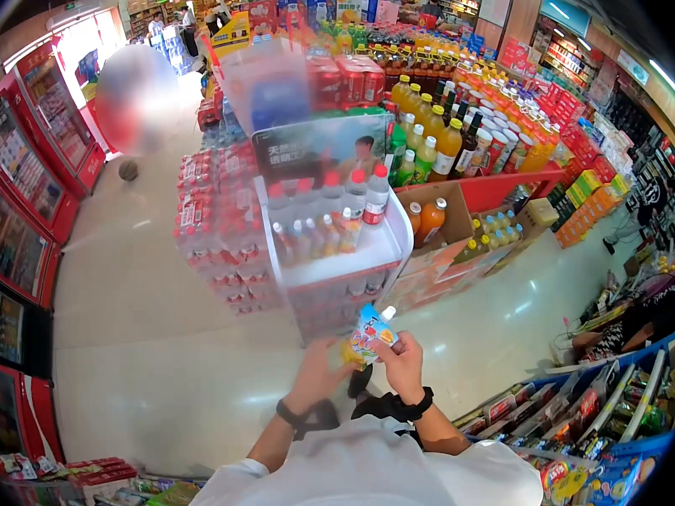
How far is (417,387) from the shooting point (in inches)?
14.96

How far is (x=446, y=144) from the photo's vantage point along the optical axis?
28.68 inches

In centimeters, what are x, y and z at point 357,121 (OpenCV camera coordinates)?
(4.7, -28.2, 50.7)

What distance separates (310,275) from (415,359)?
0.387 metres

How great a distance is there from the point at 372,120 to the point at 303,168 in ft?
0.634

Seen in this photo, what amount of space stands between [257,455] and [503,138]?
119.7 cm

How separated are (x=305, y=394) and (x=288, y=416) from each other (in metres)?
0.055

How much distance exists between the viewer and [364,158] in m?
0.603

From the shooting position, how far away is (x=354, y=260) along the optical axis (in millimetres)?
743

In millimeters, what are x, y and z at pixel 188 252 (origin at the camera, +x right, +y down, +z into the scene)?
(-550, -1, 848)

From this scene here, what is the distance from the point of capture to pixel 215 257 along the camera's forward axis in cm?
91.8

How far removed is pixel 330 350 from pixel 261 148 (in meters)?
0.427

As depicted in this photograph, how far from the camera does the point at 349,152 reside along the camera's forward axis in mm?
567

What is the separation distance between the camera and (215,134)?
4.631ft

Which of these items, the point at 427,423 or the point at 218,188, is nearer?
the point at 427,423

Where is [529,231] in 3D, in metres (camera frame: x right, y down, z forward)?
(1.112, -0.123, 1.188)

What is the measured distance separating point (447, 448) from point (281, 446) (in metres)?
0.299

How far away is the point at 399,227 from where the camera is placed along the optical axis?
0.687 metres

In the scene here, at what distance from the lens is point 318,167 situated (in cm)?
57.1

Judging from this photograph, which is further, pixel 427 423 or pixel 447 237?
pixel 447 237
